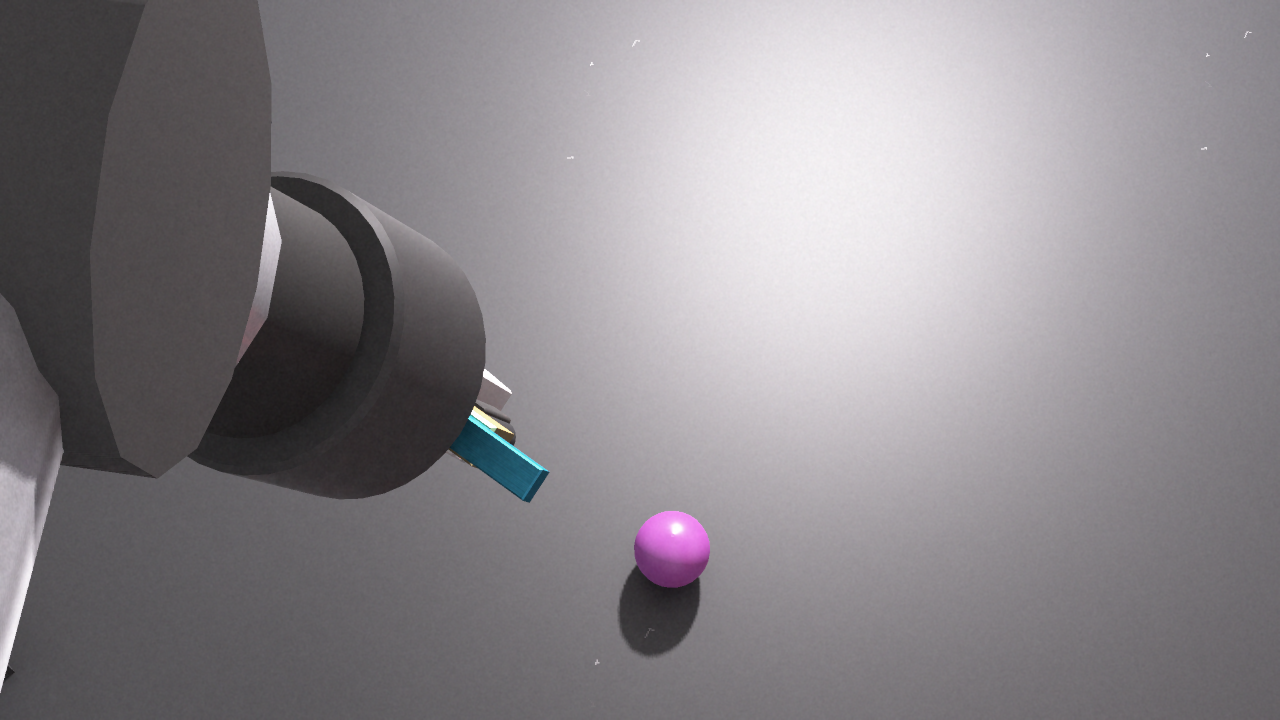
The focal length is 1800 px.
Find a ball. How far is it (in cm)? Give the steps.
Location: (672, 549)
Edge pixels: (672, 511), (672, 587)
Size in the image = 587 - 511 = 76 px
Physical size ≈ 2.8 cm
Depth = focal length * physical size / size in the image = 1800 * 2.8 / 76 = 66.3 cm
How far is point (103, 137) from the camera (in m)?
0.287
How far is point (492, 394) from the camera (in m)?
0.552
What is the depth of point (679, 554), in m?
0.656
